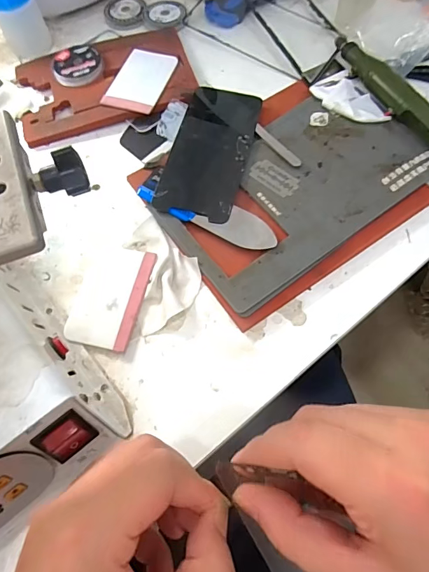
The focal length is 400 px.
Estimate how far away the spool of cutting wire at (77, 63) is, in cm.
39.6
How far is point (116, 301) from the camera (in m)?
0.303
